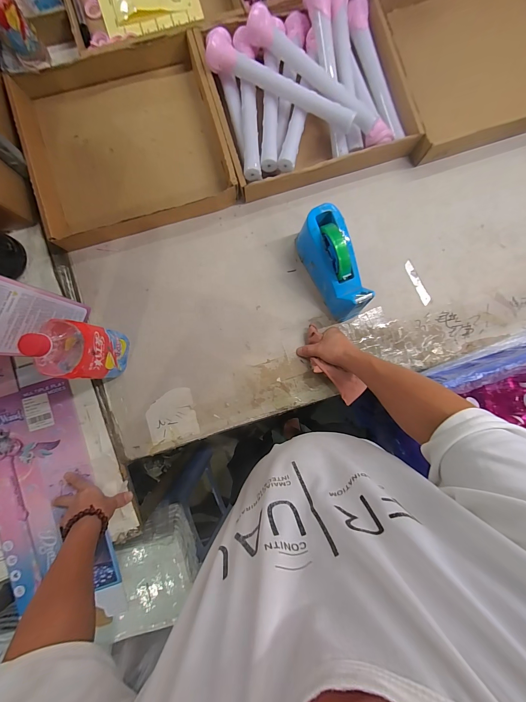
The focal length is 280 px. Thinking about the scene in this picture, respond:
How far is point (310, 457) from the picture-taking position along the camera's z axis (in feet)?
1.213

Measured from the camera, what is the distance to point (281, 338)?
1.911 ft

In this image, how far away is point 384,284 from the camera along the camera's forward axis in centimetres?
59.3

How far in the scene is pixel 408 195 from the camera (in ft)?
1.988

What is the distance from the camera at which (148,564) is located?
71.2 cm

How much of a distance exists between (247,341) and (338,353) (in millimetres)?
185

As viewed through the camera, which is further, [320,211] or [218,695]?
[320,211]

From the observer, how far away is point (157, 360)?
22.80 inches

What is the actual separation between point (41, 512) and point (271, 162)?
0.819 metres

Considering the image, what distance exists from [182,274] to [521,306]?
2.349 ft

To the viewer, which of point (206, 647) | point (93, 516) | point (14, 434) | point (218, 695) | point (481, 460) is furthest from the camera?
point (14, 434)

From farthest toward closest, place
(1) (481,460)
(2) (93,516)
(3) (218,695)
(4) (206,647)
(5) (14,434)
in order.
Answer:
1. (5) (14,434)
2. (2) (93,516)
3. (1) (481,460)
4. (4) (206,647)
5. (3) (218,695)

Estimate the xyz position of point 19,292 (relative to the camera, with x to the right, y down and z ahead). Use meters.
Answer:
(-0.351, -0.084, 0.401)

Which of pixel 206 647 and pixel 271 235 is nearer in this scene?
pixel 206 647

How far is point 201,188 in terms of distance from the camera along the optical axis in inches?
23.58

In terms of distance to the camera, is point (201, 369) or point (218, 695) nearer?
point (218, 695)

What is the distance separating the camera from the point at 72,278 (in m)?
0.583

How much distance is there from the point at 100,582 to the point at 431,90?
1273mm

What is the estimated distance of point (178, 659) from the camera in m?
0.199

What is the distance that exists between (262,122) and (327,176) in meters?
0.170

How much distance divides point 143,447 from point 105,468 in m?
0.083

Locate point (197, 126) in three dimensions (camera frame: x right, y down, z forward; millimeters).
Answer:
(-141, -484, 602)

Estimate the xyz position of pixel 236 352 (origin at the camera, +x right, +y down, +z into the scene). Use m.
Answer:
(-0.054, 0.003, 0.578)
